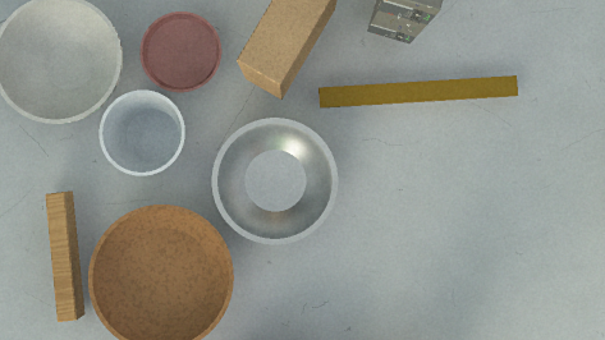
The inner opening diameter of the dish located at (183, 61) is 5.2 cm.
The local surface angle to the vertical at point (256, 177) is 90 deg.
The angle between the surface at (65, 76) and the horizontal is 0 deg.
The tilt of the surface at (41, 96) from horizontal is 42 deg.
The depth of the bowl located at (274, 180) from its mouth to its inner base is 2.1 cm.
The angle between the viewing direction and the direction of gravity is 1 deg.
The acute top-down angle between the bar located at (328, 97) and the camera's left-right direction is 4 deg.
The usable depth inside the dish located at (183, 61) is 0.7 cm.
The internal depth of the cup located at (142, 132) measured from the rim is 4.2 cm.
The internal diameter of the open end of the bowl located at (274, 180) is 7.4 cm.
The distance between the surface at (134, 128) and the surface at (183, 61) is 5.5 cm.
